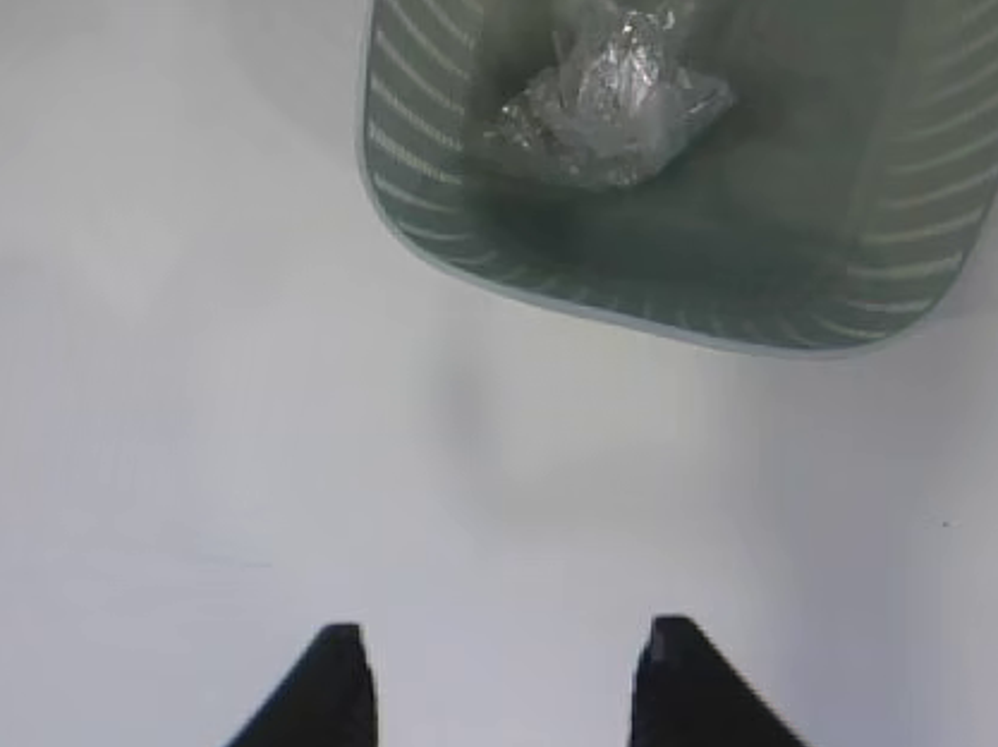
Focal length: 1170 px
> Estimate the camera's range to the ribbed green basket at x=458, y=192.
Roughly 14.0 inches.
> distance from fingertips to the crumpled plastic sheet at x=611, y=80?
Roughly 9.4 inches.
